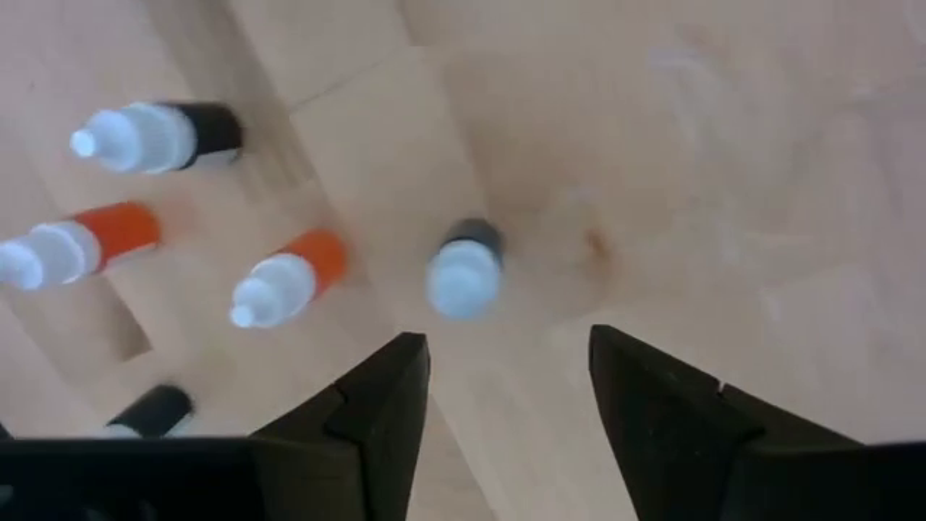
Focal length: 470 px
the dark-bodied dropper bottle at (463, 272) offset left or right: Left 0.011 m.
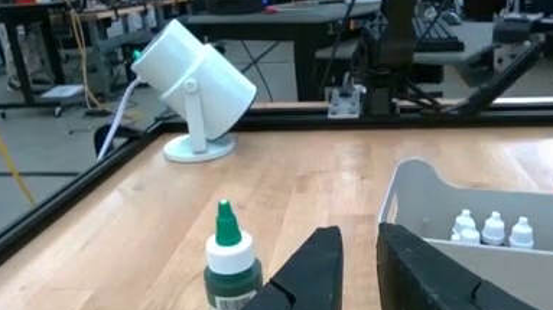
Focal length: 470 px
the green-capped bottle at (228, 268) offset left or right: Left 0.058 m.
